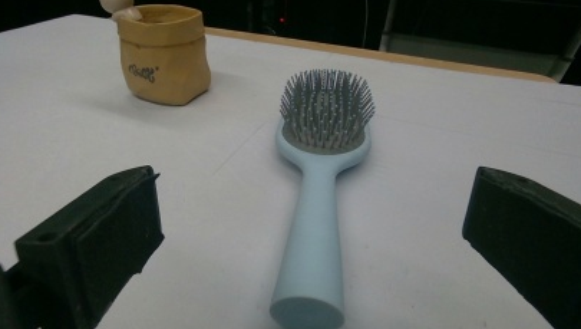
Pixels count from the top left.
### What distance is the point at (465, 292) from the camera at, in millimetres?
Depth: 154 millimetres.

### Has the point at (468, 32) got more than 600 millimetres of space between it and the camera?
Yes.

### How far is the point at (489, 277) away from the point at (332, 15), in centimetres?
That's roughly 162.6 centimetres.

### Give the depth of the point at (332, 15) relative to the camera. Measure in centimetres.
157.0 centimetres, roughly.

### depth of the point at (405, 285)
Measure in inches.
6.2 inches or so.

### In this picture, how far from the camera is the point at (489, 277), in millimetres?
About 161 millimetres from the camera.

